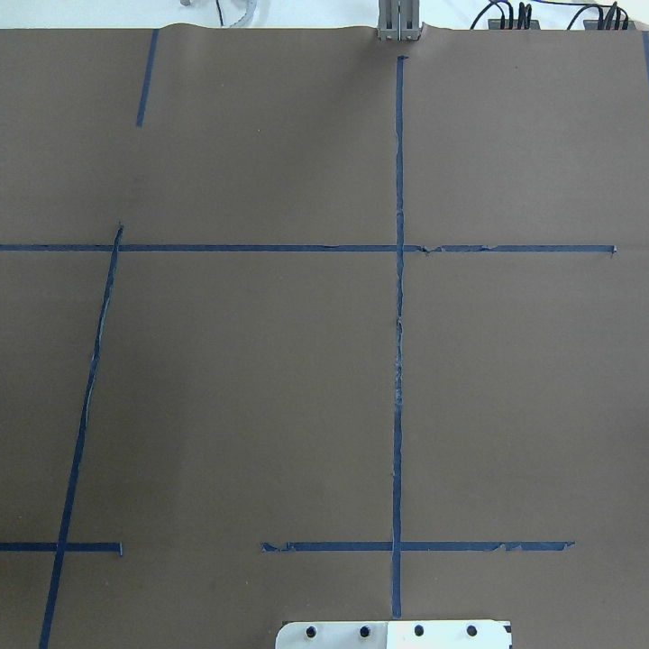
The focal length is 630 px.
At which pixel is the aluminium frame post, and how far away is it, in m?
(397, 20), 0.992 m
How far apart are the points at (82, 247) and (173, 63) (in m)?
0.334
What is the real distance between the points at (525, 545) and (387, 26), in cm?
80.1
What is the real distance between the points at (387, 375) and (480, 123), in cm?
42.9
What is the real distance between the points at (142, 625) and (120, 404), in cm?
26.8
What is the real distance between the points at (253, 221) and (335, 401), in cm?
29.7
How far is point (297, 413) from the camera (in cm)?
81.4
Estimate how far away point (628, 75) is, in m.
1.012
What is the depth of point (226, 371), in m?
0.830
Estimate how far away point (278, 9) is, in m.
1.197
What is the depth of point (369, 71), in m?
1.010
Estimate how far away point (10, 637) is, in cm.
71.2
